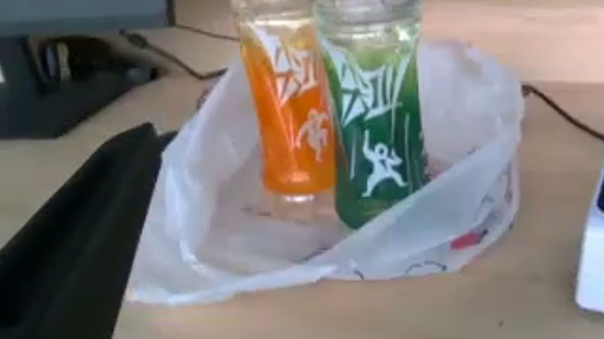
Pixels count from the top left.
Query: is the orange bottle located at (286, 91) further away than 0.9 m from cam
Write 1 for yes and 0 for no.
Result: 0
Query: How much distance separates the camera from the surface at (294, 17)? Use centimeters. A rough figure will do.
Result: Its depth is about 43 cm.
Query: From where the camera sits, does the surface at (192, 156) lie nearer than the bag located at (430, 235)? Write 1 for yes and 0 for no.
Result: 0
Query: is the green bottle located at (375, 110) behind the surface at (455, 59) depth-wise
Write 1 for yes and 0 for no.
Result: 0
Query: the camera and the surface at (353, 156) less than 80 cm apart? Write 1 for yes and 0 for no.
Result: 1
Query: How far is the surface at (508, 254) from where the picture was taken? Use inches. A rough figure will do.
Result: Close to 16 in.
